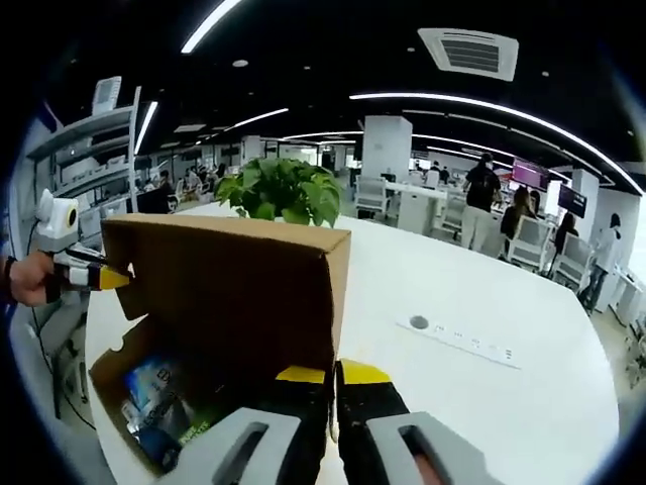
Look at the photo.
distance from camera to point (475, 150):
15 ft
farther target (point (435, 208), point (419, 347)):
point (435, 208)
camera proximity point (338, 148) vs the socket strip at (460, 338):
the socket strip at (460, 338)
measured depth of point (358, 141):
17 ft
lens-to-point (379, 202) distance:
10 ft
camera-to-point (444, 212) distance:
9 ft
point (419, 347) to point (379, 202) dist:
10 ft
